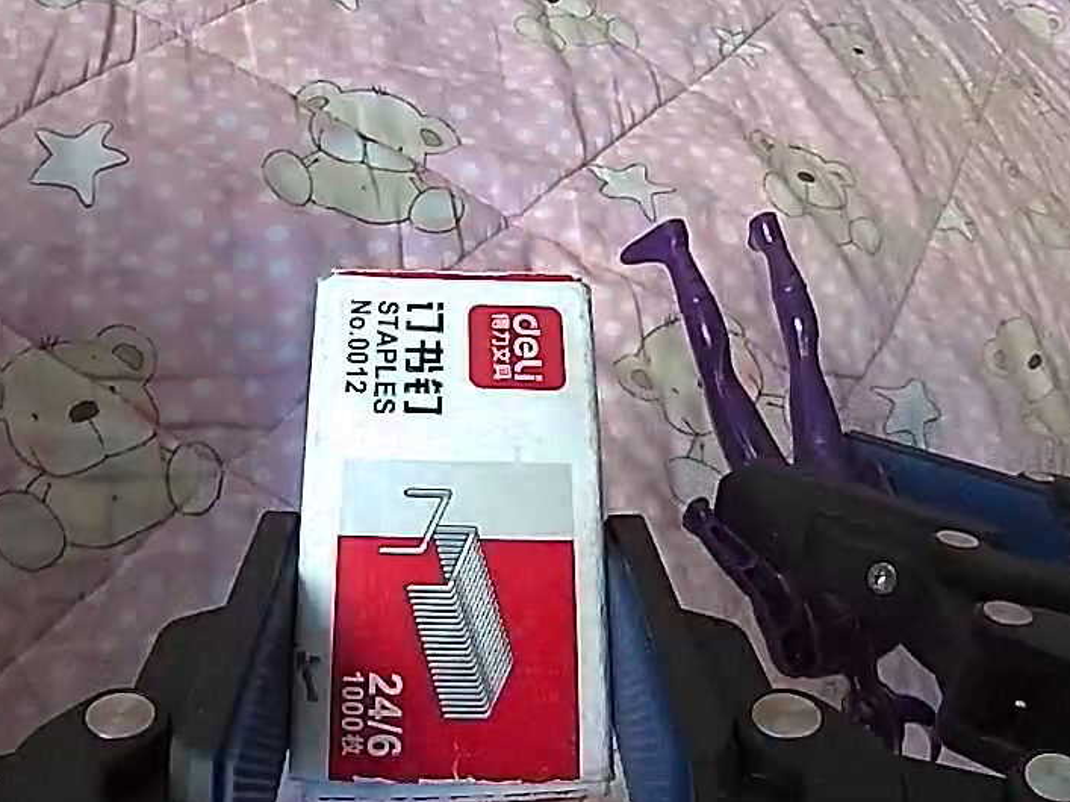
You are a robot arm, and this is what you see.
Quick one: depth of the pink quilt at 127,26? No need to be exact. Don't use digits.
=> Twenty-eight centimetres
Quick one: depth of the small red-and-white packet? No need to be exact. Don't use digits.
=> Ten centimetres
To grasp the small red-and-white packet, what opening width is needed? No need to be exact. Don't use digits.
=> Four centimetres
If I drew a straight line from the small red-and-white packet at 447,669 to the pink quilt at 127,26, how long would it be? No need to be exact. Don't use digits.
=> Twenty-five centimetres
